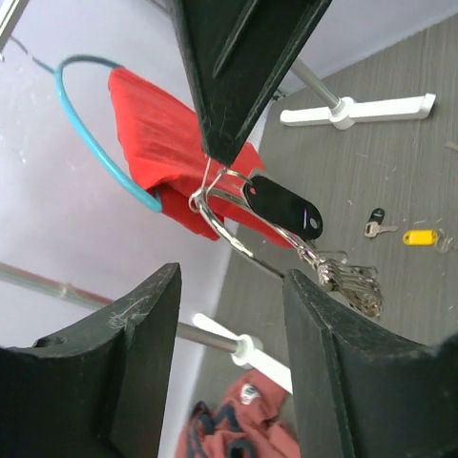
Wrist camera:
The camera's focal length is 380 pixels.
**Raising the minimum range of a depth filter until one of the yellow tag at x=423, y=238 or the black tag at x=279, y=205 is dropped, which goes first?**
The black tag

**Trimming a strip off just one side edge, which side, left or right, would you crop to cut out the yellow tag at x=423, y=238 but keep the black tag at x=279, y=205?**
Right

**In the camera's view, which way would the yellow tag at x=423, y=238 need to slide to line up with the black tag at x=279, y=205: right or left?**
Left

**Would the yellow tag at x=423, y=238 need a longer hook than the black tag at x=279, y=205 to pull it in to the camera?**
Yes

